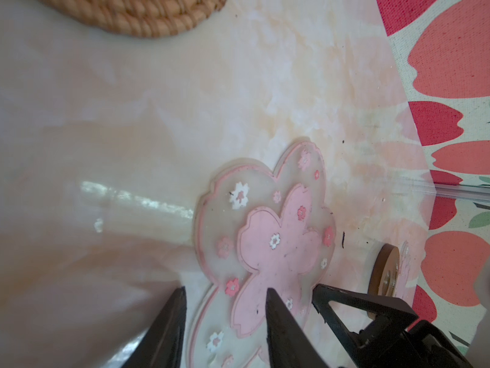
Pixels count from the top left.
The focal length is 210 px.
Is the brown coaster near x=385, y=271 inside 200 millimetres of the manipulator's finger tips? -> no
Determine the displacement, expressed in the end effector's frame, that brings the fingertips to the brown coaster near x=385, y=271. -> 228 millimetres to the right, 152 millimetres down, 144 millimetres forward
